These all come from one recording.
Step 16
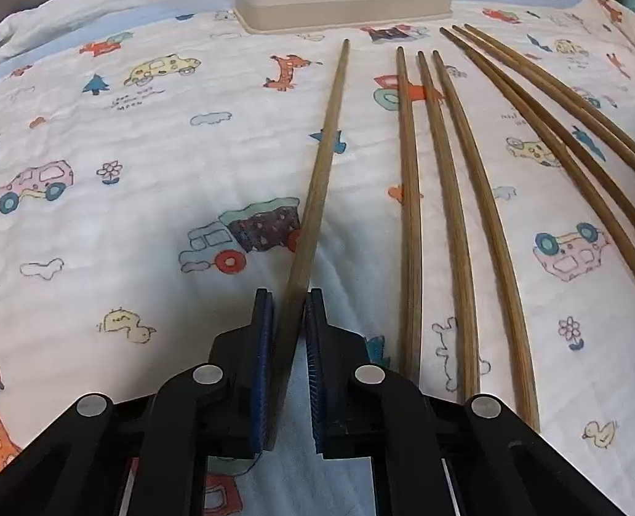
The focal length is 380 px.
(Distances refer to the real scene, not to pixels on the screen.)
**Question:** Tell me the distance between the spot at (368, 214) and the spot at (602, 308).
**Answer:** 0.123 metres.

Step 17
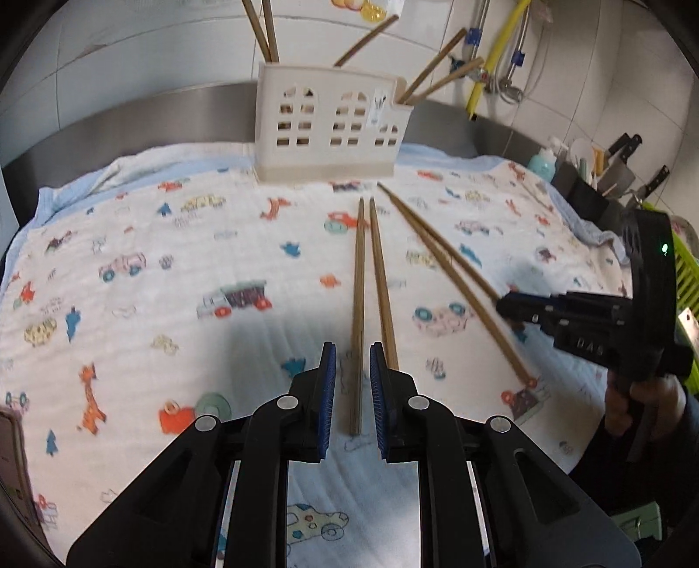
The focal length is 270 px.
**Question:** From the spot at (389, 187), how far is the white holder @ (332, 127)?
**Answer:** 0.110 metres.

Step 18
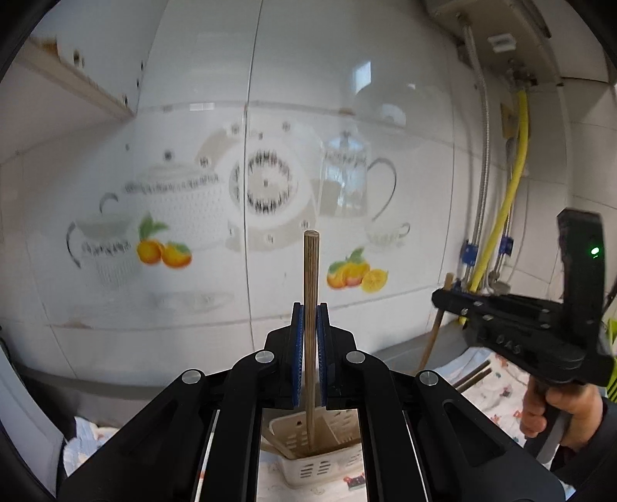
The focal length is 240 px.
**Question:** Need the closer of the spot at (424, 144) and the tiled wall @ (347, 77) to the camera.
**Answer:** The tiled wall @ (347, 77).

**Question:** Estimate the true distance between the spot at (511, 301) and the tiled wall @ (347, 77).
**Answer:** 0.306 metres.

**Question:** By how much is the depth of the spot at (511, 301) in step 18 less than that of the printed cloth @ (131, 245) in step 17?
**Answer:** 0.031 metres.

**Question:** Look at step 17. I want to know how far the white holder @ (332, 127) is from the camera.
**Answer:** 0.265 metres.

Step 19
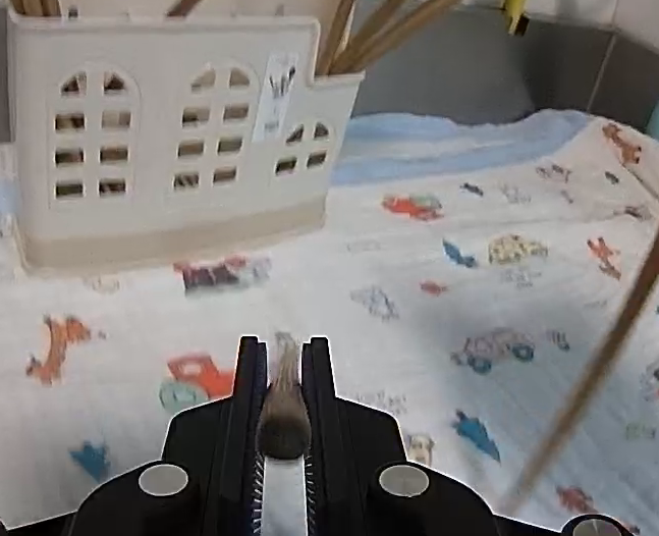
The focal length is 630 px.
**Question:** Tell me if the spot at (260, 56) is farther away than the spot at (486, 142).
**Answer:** No.

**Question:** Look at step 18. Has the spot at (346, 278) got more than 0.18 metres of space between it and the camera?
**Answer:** Yes.

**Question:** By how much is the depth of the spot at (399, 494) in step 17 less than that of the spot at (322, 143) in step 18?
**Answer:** 0.143 metres.

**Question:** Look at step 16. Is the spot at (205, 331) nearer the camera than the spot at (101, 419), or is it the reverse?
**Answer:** The spot at (101, 419).

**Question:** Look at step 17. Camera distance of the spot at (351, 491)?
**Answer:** 0.107 metres.

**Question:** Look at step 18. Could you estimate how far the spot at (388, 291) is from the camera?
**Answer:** 0.351 metres.

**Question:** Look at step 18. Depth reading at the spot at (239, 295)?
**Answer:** 0.268 metres.

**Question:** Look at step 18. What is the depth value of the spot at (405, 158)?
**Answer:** 0.296 metres.

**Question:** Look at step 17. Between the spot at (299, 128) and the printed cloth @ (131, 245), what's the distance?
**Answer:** 0.209 metres.

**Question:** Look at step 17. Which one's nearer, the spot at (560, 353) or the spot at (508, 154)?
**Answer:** The spot at (560, 353).

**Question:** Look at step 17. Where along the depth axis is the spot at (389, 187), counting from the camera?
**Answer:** 0.335 metres.

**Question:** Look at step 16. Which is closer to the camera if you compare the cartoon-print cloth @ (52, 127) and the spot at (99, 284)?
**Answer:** The spot at (99, 284).

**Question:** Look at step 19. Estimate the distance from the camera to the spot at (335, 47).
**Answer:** 0.319 metres.

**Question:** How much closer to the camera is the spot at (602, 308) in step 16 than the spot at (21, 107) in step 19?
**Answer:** 0.113 metres.

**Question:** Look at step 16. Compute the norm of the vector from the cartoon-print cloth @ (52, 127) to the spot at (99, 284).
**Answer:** 0.119 metres.

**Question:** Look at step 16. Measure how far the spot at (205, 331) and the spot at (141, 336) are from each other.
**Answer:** 0.023 metres.

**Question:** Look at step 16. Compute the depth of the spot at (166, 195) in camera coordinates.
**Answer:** 0.154 metres.

